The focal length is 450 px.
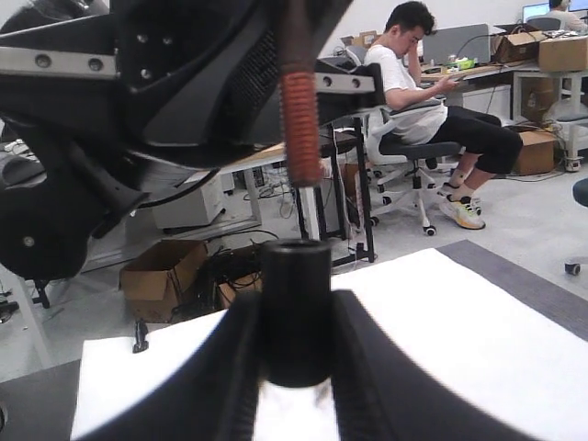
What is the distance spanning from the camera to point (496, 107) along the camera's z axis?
3537 mm

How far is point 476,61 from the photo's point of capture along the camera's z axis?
354.5cm

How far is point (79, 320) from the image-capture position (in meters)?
2.33

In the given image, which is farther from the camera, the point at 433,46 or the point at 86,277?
the point at 433,46

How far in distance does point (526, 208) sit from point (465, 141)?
656 mm

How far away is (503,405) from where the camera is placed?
47.2cm

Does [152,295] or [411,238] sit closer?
[152,295]

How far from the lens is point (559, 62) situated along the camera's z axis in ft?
10.12

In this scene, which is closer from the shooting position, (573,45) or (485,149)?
(485,149)

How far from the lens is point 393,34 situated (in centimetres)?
243.7

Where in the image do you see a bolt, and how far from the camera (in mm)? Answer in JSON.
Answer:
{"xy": [300, 119], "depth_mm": 111}

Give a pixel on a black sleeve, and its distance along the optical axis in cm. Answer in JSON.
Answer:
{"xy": [296, 276], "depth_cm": 10.6}

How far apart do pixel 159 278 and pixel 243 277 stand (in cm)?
39.4

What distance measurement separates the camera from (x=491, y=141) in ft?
8.23

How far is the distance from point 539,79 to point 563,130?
42.1cm

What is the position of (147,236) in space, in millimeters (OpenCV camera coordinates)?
(-1073, 260, 3282)

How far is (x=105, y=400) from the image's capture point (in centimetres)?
58.0

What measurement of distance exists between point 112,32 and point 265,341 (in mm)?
119

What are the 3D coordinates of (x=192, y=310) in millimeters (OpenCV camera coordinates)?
(-487, 520, 2144)
